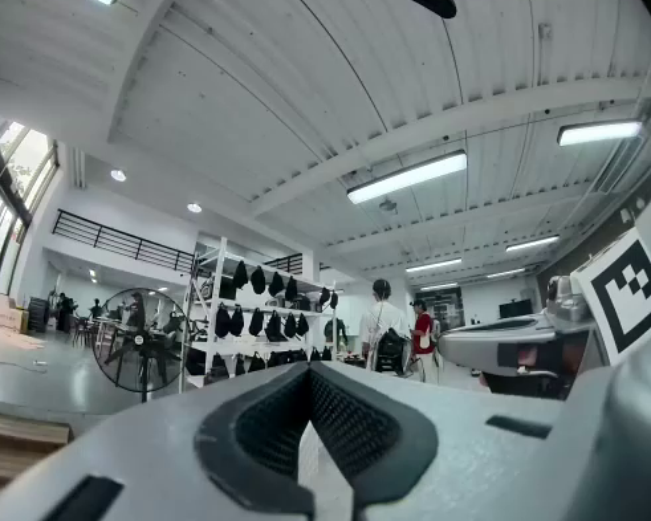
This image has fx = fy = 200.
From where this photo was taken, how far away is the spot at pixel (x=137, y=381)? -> The depth is 98 cm.
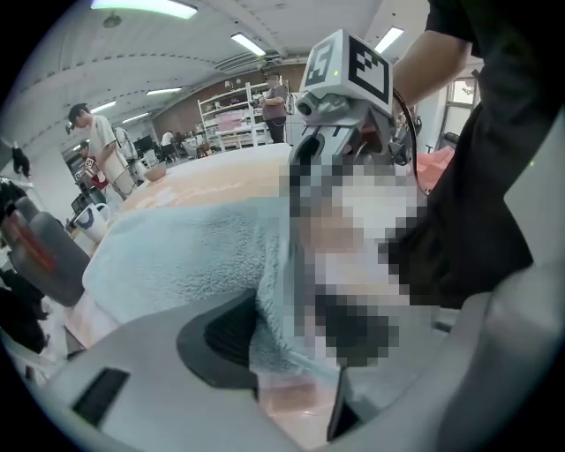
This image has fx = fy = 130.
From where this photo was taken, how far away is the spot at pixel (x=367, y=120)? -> The depth is 9 cm.
